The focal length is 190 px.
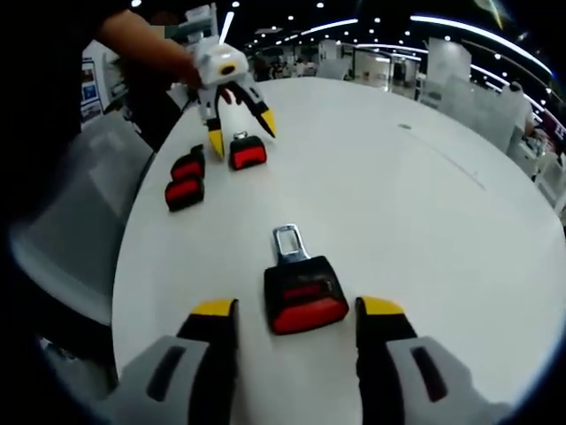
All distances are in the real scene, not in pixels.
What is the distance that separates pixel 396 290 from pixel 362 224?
0.07 meters

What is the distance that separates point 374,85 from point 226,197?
6.18 m

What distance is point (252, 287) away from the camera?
5.47 inches

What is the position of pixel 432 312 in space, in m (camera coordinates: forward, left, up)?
(0.106, -0.120, -0.079)

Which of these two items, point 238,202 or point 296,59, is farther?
point 296,59

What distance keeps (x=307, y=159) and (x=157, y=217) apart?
0.741 ft

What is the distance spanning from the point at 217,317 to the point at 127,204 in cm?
31.8

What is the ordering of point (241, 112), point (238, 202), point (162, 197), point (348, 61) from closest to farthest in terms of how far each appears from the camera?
point (238, 202) < point (162, 197) < point (241, 112) < point (348, 61)

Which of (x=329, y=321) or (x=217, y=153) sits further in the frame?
(x=217, y=153)

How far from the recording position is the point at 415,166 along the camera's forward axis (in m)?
0.24

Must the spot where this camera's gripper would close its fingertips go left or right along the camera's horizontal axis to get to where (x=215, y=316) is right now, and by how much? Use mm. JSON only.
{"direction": "left", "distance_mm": 43}

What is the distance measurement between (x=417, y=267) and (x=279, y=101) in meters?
0.66

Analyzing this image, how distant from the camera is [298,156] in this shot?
0.27m

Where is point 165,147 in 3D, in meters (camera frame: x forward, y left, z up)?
(0.400, 0.332, 0.188)

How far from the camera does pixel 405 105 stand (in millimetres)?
552

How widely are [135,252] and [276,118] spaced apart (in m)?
0.42

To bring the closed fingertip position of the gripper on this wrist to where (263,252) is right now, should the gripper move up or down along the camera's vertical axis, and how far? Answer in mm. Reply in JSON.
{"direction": "up", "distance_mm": 31}

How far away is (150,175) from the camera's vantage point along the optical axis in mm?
296

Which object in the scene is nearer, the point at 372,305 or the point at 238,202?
the point at 372,305

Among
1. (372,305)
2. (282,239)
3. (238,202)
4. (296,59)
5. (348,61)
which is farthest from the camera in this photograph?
(296,59)

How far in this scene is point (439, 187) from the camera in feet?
0.69

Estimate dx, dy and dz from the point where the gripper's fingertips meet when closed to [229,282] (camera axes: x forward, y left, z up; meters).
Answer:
(0.017, 0.053, 0.008)

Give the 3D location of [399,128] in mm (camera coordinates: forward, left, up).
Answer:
(353, -263, 210)

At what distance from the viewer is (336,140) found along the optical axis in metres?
0.31

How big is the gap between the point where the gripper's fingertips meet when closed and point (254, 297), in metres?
0.03

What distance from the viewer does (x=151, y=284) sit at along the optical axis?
0.14 m

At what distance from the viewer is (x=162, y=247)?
170mm
